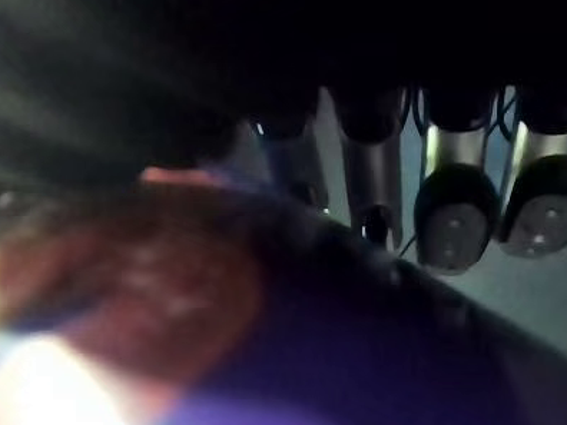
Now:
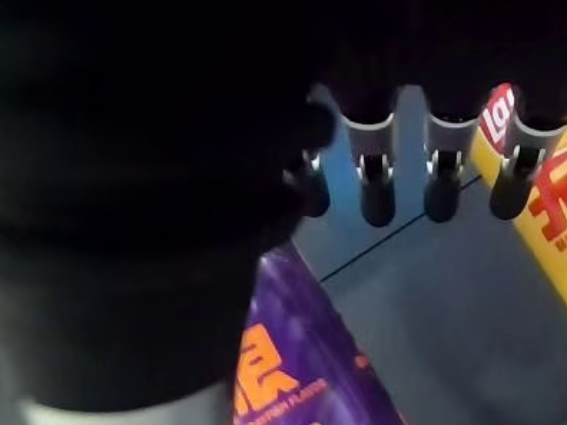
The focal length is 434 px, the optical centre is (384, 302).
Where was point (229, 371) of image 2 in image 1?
on the gripper
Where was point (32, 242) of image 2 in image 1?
on the gripper
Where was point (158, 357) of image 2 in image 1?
on the gripper
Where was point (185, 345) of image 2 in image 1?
on the gripper
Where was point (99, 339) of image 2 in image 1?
on the gripper
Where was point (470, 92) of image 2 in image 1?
on the gripper
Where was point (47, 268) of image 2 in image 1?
on the gripper
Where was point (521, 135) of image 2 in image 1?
on the gripper
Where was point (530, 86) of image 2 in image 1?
on the gripper
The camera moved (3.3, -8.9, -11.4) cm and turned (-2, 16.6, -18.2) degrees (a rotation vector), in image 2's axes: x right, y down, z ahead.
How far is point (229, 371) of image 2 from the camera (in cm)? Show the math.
Match in image 1: it moves with the camera, so can't triangulate
Depth by eye ≈ 7.6 cm
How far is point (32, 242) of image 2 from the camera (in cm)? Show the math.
Match in image 1: it moves with the camera, so can't triangulate
Depth by eye ≈ 4.9 cm
